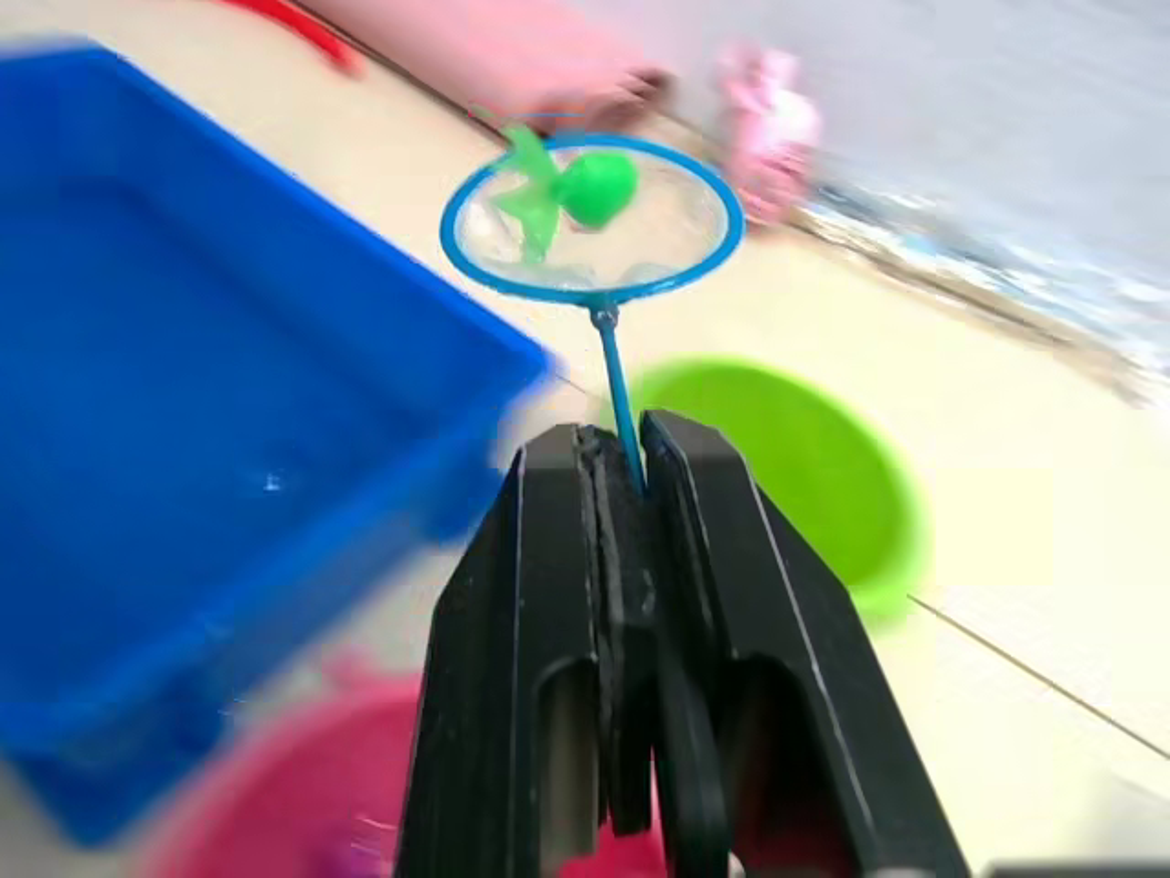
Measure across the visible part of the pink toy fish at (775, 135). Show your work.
Actual span ≈ 7.5 cm
Edge pixels: (728, 138), (819, 133)
Span in the image = √((819 − 728)² + (138 − 133)²) = 91 px
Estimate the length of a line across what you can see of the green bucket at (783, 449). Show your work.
Actual span ≈ 12.2 cm
Edge pixels: (684, 361), (922, 572)
Span in the image = √((922 − 684)² + (572 − 361)²) = 318 px
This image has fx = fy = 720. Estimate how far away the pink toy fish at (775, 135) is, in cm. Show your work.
Distance from the camera = focal length × actual span / span in the image = 720 × 7.5 / 91 = 59.3 cm
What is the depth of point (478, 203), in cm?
18.3
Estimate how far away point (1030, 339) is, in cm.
58.5
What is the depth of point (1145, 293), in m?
0.602
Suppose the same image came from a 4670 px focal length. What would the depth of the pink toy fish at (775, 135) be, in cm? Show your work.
Distance from the camera = focal length × actual span / span in the image = 4670 × 7.5 / 91 = 384.9 cm
